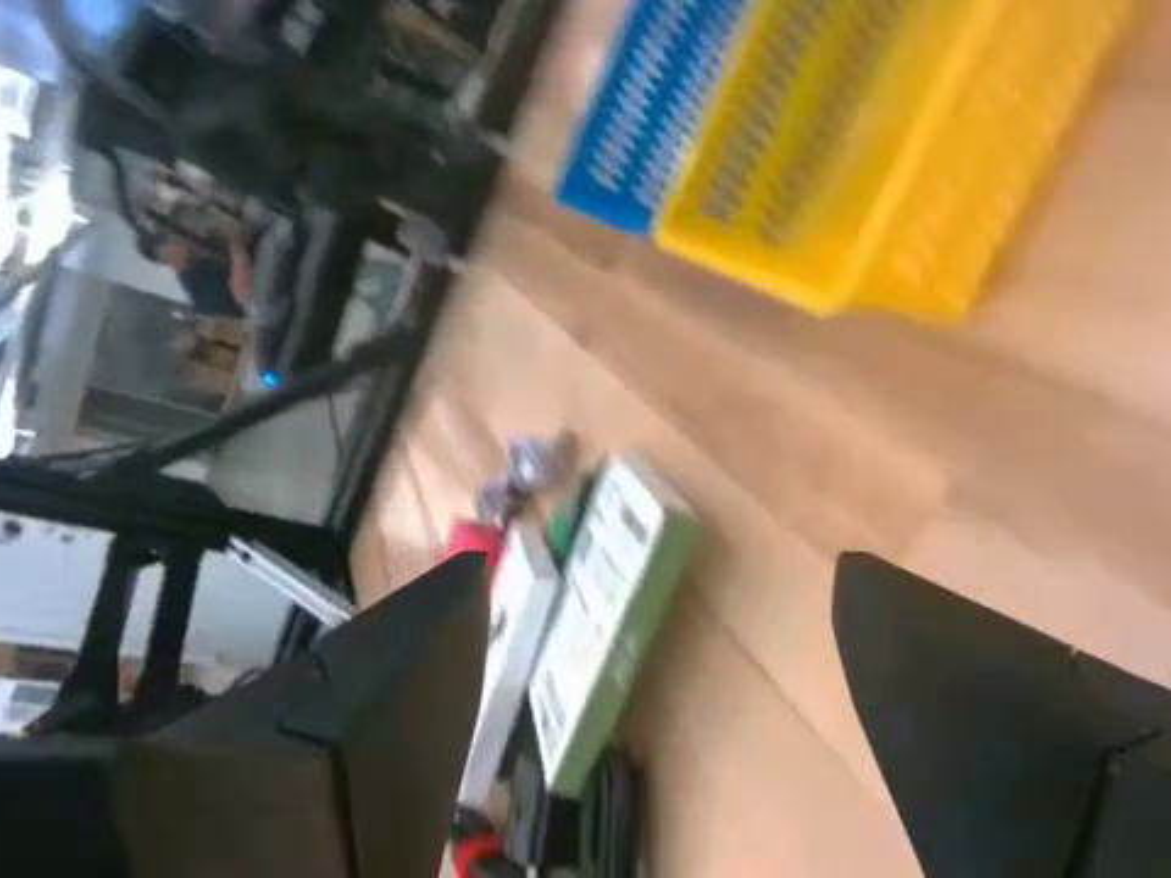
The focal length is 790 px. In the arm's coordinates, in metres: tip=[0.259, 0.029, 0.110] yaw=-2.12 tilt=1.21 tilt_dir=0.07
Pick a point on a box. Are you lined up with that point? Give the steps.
Box: pixel (637, 537)
Spot straight below the gripper: (1142, 687)
Gap right in the image: about -0.138 m
Gap up in the image: about 0.075 m
Image right, in the arm's axes = (cos(yaw), sin(yaw)) = (cos(-2.12), sin(-2.12)) = (-0.522, -0.853)
Image up, in the arm's axes = (-sin(yaw), cos(yaw)) = (0.853, -0.522)
Move = gap right * image right + gap up * image up = -0.138 * (-0.522, -0.853) + 0.075 * (0.853, -0.522) = (0.136, 0.079) m
Goal = tip + move = (0.259, 0.029) + (0.136, 0.079) = (0.395, 0.108) m
Length of the move = sqrt(0.136^2 + 0.079^2) = 0.157 m
Lined up (within 0.02 m)? 0.157 >= 0.02, so no
